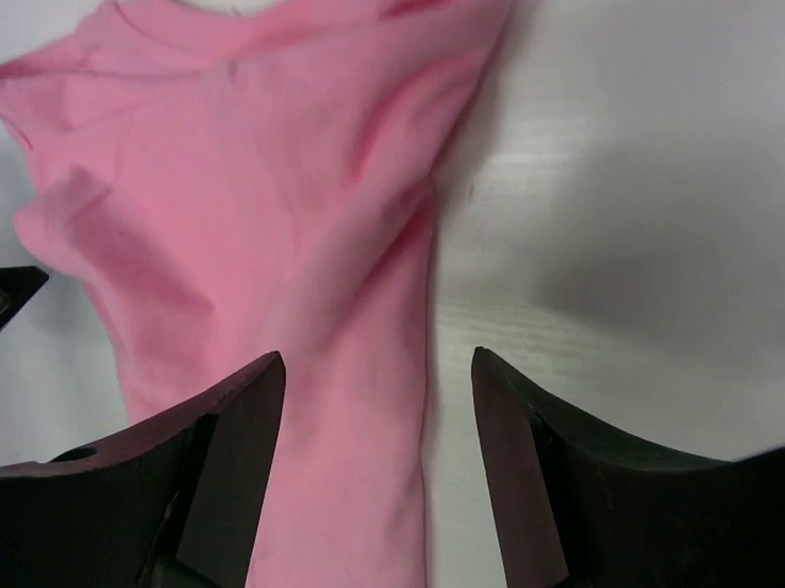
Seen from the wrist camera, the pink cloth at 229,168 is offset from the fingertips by 2.6 in to the left.
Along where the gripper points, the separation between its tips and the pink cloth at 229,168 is 3.8 in.
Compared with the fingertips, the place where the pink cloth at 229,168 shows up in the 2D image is higher.
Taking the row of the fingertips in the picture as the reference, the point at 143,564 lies below it.
